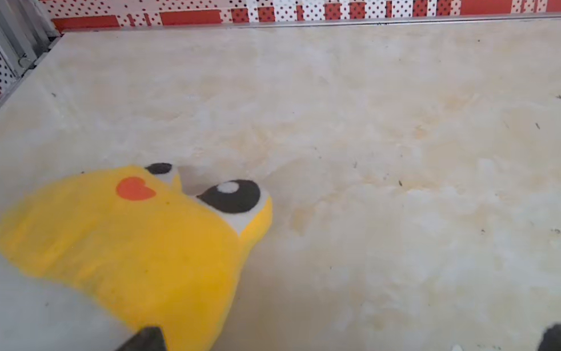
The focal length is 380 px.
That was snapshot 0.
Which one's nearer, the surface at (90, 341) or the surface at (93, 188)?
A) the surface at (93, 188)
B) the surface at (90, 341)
B) the surface at (90, 341)
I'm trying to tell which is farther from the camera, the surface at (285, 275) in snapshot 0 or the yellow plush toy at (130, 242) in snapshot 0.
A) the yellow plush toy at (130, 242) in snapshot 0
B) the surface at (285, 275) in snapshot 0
B) the surface at (285, 275) in snapshot 0
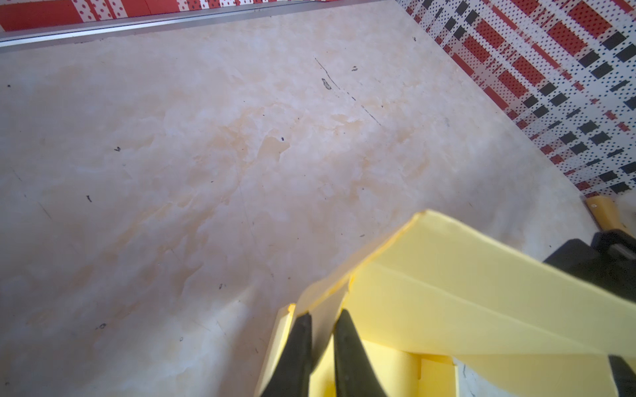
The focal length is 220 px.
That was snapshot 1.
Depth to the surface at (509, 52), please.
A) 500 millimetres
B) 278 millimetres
A) 500 millimetres
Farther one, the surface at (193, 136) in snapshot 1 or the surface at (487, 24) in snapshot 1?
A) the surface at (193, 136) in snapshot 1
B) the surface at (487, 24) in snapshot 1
B) the surface at (487, 24) in snapshot 1
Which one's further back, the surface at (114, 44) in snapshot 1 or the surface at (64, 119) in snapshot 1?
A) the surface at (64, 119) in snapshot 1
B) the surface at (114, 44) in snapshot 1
B) the surface at (114, 44) in snapshot 1
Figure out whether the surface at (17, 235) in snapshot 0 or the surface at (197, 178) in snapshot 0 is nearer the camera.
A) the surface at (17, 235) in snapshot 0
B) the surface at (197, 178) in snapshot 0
A) the surface at (17, 235) in snapshot 0
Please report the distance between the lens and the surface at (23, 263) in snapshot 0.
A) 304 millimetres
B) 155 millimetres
B) 155 millimetres
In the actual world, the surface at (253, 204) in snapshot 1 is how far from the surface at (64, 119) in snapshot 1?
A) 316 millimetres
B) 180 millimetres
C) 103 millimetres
B) 180 millimetres
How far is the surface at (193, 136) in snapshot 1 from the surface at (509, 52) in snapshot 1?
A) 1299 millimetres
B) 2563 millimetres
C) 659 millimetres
C) 659 millimetres
